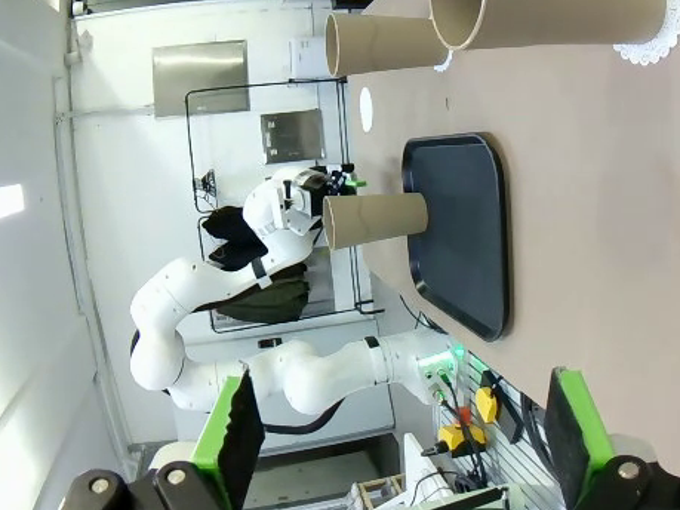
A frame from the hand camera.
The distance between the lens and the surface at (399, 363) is 116.4 cm.
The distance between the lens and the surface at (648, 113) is 35.2 cm.
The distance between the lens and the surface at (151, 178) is 436.1 cm.
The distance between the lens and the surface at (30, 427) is 267.1 cm.
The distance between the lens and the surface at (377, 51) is 65.4 cm.
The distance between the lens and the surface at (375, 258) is 122.2 cm.
